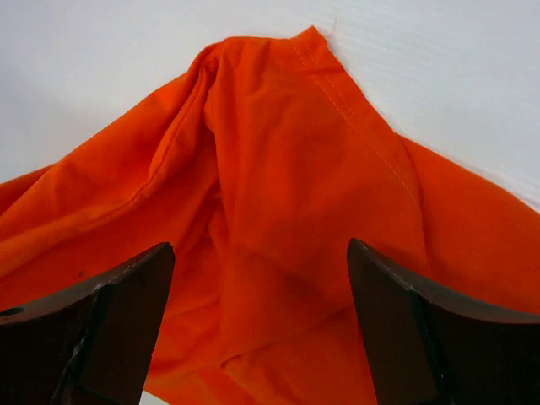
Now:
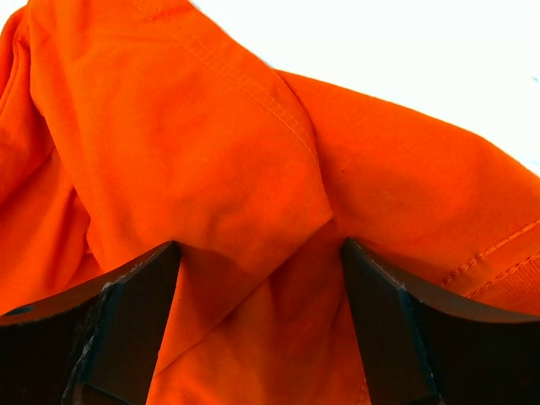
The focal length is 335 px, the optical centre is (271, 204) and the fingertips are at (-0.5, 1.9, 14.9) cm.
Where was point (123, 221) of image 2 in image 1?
[253, 225]
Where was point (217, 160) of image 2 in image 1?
[340, 197]
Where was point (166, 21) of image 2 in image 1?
[321, 77]
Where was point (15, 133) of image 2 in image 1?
[189, 135]
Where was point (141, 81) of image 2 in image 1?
[295, 121]
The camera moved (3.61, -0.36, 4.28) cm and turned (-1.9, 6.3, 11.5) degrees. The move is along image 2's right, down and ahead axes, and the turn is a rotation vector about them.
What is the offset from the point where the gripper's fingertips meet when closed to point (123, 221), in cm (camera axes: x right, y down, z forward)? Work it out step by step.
Match in image 1: (253, 225)
Lens distortion: small
With the camera's turn undone = (253, 225) rotated by (1.9, -6.3, -11.5) degrees = (220, 221)
Shift in x = 220 - 123 = 97 px
Pixels from centre = 220 - 271 = -51 px
Depth = (focal length × move right - pixels from centre × move ahead) / shift = (335 × 3.61 - (-51) × 4.28) / 97 = (1209.35 - (-218.28)) / 97 = 1427.63 / 97 = 14.7 cm
Right of the camera = (x - centre x) × depth / focal length = (123 - 271) × 14.7 / 335 = -6.5 cm
Down from the camera = (y - centre y) × depth / focal length = (221 - 204) × 14.7 / 335 = 0.7 cm
From the fingertips = (right, down, depth) - fingertips = (-6.5, 0.7, 14.7) - (-0.5, 1.9, 14.9) = (-6.0, -1.2, -0.2) cm
Between the fingers? no
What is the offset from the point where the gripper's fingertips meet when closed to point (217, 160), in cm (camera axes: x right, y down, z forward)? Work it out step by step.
Match in image 1: (340, 197)
Lens distortion: small
With the camera's turn undone = (340, 197) rotated by (1.9, -6.3, -11.5) degrees = (299, 176)
Shift in x = 299 - 217 = 82 px
Pixels from centre = 299 - 271 = 28 px
Depth = (focal length × move right - pixels from centre × move ahead) / shift = (335 × 3.61 - 28 × 4.28) / 82 = (1209.35 - 119.84) / 82 = 1089.51 / 82 = 13.3 cm
Right of the camera = (x - centre x) × depth / focal length = (217 - 271) × 13.3 / 335 = -2.1 cm
Down from the camera = (y - centre y) × depth / focal length = (160 - 204) × 13.3 / 335 = -1.7 cm
From the fingertips = (right, down, depth) - fingertips = (-2.1, -1.7, 13.3) - (-0.5, 1.9, 14.9) = (-1.6, -3.6, -1.6) cm
Between the fingers? no
